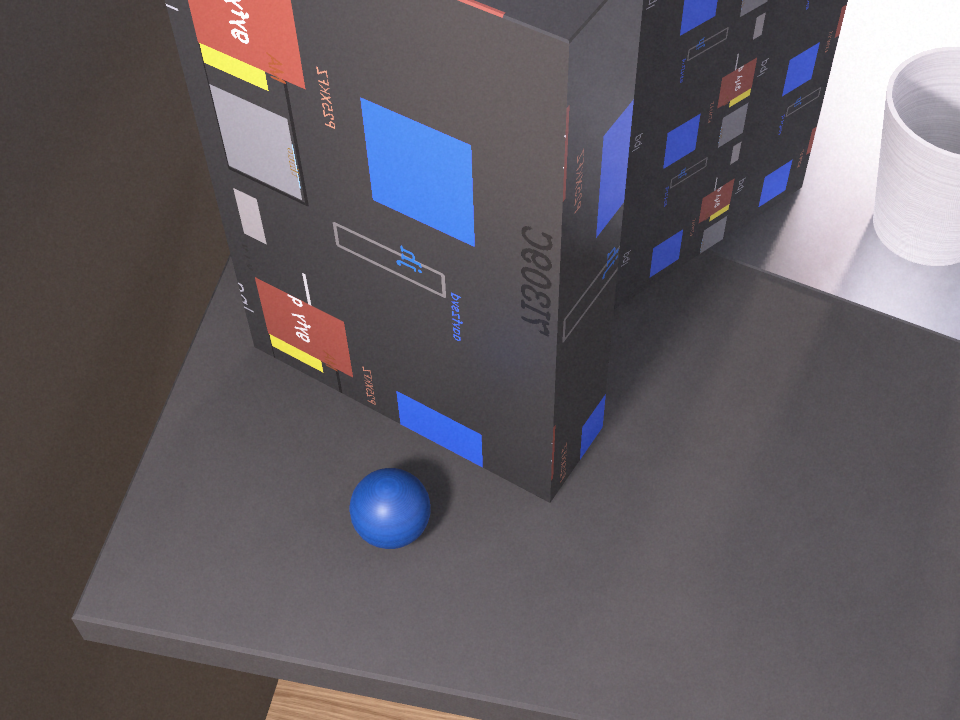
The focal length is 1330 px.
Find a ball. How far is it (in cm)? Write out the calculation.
Pixel: (390, 508)
Edges: (389, 468), (389, 548)
Apparent span = 548 - 468 = 80 px
Actual span ≈ 3.9 cm
Depth = focal length * actual span / apparent span = 1330 * 3.9 / 80 = 64.8 cm
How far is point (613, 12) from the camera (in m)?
0.462
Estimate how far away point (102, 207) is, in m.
0.858
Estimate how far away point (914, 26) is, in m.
0.890
